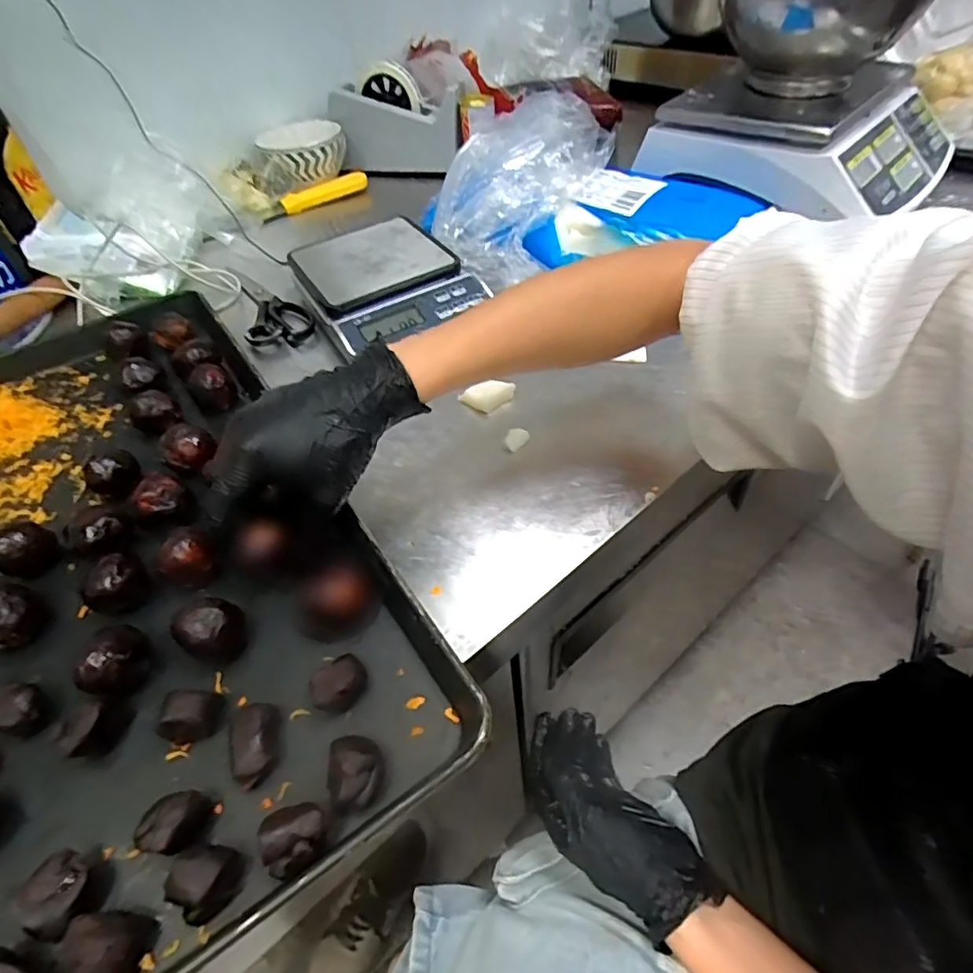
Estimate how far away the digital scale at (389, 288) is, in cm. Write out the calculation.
Edge pixels: (312, 312), (457, 256)
Actual size across the view: about 16.8 cm
Size in the image = sqrt((457 - 312)^2 + (312 - 256)^2) = 155 px
Focal length: about 570 px
Depth = focal length * actual size / size in the image = 570 * 16.8 / 155 = 61.8 cm
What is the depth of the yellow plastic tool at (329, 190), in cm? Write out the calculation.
Edge pixels: (281, 207), (367, 178)
Actual size across the view: about 13.4 cm
Size in the image = sqrt((367 - 281)^2 + (207 - 178)^2) = 91 px
Depth = focal length * actual size / size in the image = 570 * 13.4 / 91 = 83.9 cm
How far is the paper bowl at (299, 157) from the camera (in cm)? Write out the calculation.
Edge pixels: (255, 168), (345, 138)
Actual size across the view: about 14.2 cm
Size in the image = sqrt((345 - 255)^2 + (168 - 138)^2) = 95 px
Depth = focal length * actual size / size in the image = 570 * 14.2 / 95 = 85.2 cm
